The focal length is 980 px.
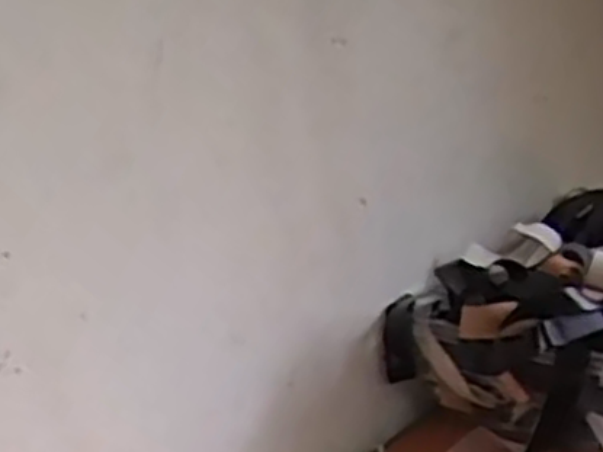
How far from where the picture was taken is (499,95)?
33.44 inches

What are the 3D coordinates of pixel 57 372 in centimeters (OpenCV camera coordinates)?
(-14.9, 9.0, 60.5)

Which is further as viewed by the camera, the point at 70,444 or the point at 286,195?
the point at 286,195

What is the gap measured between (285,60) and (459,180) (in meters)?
0.205

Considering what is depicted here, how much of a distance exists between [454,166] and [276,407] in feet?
0.819

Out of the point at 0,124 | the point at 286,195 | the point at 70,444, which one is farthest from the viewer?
the point at 286,195

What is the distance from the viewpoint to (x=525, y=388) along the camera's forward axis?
0.759 metres

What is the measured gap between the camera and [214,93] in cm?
66.7

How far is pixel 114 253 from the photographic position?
621mm

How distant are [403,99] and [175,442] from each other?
1.035ft

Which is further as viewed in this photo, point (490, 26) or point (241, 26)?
point (490, 26)

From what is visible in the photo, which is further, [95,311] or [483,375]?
[483,375]

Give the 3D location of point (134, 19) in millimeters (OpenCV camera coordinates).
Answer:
(-102, -126, 613)

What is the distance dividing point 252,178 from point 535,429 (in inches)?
11.79

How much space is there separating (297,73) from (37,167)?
215mm

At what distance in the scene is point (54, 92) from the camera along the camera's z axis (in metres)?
0.585

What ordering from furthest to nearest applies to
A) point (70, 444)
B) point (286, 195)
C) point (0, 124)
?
point (286, 195), point (70, 444), point (0, 124)

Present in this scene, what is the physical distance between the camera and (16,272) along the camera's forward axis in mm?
580

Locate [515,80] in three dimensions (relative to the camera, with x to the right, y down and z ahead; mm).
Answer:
(188, -128, 863)

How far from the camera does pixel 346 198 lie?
2.523 feet

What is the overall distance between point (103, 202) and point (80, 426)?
0.142 meters

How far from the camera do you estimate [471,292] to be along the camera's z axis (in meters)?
0.718

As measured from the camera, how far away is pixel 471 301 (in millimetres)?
721
